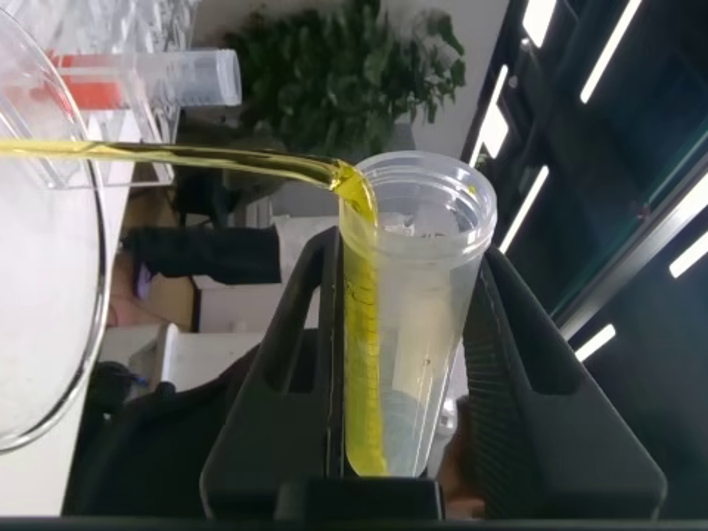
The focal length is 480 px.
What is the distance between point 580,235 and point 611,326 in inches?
29.75

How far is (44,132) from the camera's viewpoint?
27.5 centimetres

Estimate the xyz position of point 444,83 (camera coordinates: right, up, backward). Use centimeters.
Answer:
(60.8, 121.6, -319.5)

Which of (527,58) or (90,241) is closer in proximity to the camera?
(90,241)

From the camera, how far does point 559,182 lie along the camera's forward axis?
12.785ft

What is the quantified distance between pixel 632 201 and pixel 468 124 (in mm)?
1358

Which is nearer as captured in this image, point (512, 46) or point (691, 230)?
point (691, 230)

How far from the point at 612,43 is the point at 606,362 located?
2.378 metres

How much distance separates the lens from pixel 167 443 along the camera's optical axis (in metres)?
0.801

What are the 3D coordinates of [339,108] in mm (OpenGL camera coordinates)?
(-80, 917, -2811)

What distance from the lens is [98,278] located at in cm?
35.4

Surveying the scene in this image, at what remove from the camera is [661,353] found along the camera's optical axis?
10.640 feet

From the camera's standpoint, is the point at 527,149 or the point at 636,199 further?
the point at 527,149

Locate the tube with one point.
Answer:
[403,319]

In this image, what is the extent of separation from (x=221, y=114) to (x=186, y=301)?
128.8cm

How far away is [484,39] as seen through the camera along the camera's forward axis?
10.846 feet

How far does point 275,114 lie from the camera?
2850 mm

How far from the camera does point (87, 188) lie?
0.343 m
